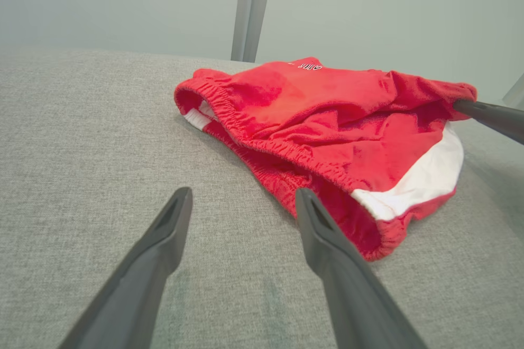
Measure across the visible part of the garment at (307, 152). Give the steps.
Actual size ≈ 20.0 cm
Opposite edges: (216, 137), (457, 178)
Size in pixels = √((457 - 216)² + (178 - 137)²) = 244 px
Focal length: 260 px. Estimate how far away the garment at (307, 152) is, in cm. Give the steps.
Distance from the camera = focal length · actual size / size in pixels = 260 · 20.0 / 244 = 21.3 cm
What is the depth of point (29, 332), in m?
0.110
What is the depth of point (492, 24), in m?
0.697
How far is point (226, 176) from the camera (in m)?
0.187
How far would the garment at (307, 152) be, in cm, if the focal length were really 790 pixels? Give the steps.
Distance from the camera = focal length · actual size / size in pixels = 790 · 20.0 / 244 = 64.8 cm
